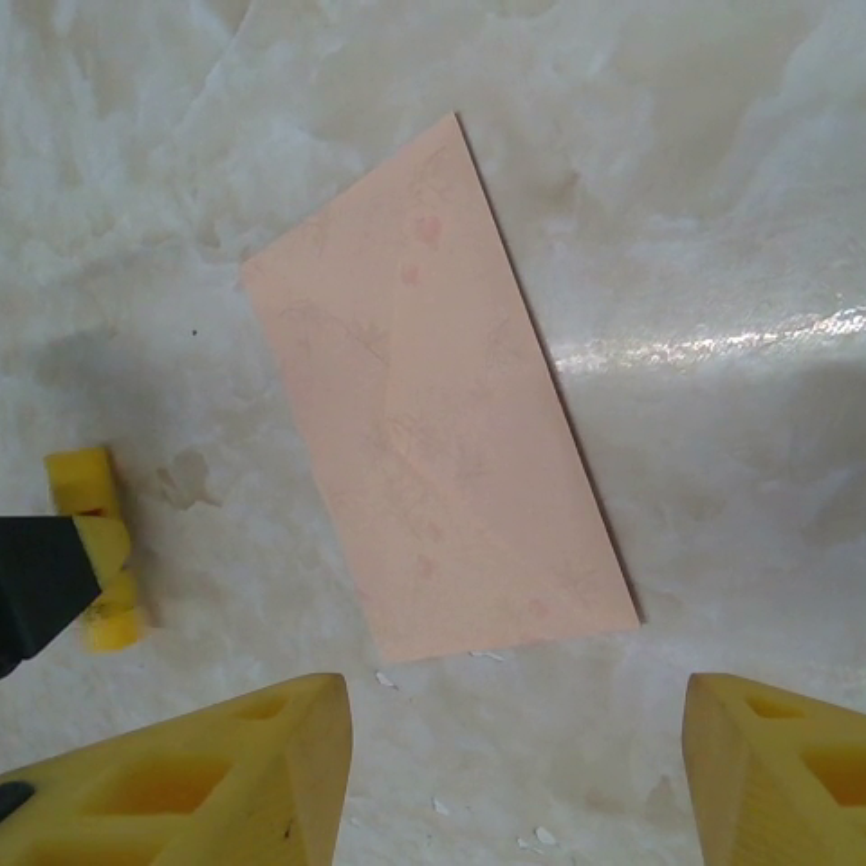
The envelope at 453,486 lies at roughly 235 millimetres from the camera.
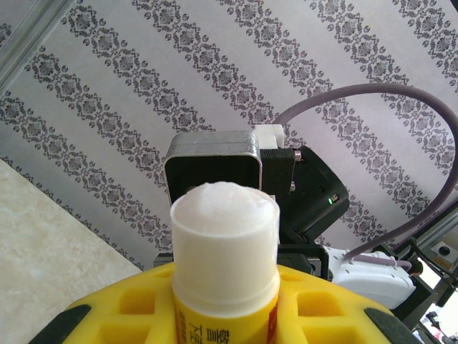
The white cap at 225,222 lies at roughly 57 millimetres from the camera.
